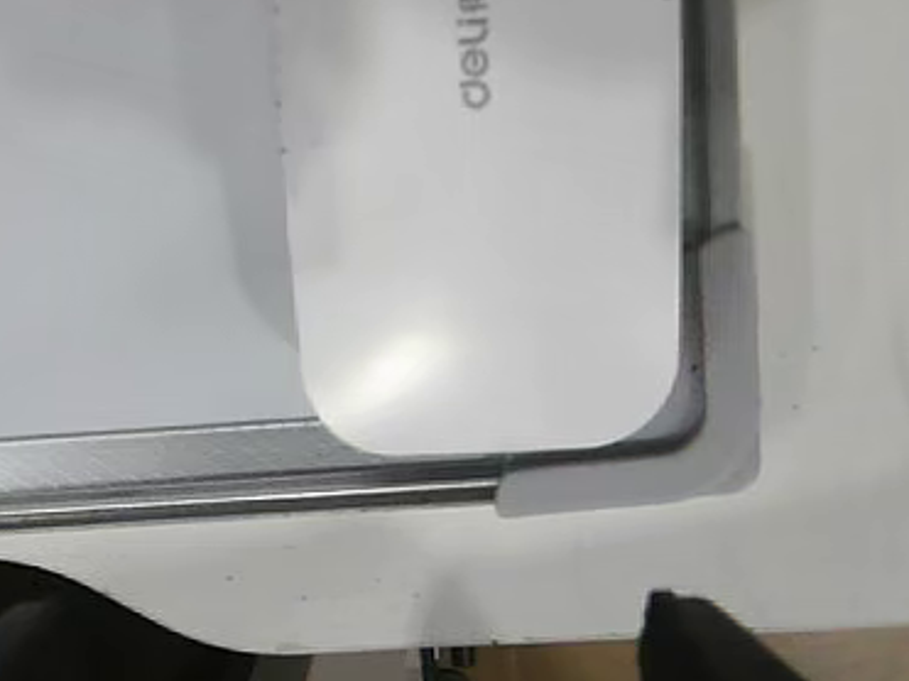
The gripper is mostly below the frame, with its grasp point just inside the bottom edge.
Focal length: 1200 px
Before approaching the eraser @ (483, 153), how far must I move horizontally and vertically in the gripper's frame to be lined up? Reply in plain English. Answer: Go 21 mm to the right and 36 mm up.
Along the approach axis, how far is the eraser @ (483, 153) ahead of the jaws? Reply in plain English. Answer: 82 mm or so.
